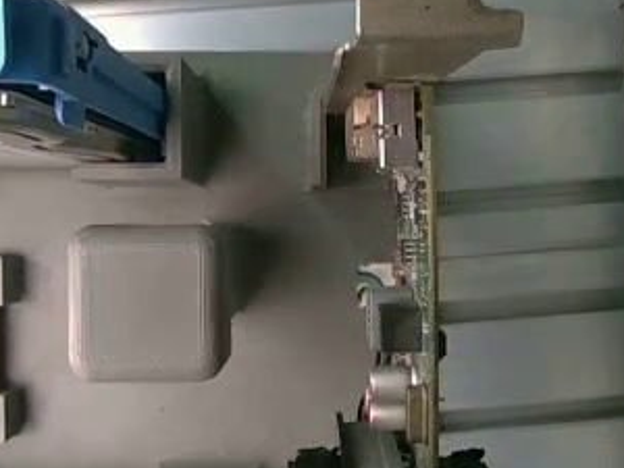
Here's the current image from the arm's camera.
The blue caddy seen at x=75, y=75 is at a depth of 163 mm.
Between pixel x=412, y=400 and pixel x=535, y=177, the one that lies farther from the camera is pixel x=535, y=177.
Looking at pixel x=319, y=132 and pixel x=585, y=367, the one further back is pixel x=585, y=367.
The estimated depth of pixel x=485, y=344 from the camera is 295 mm.
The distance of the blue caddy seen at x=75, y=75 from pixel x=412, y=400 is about 90 mm.
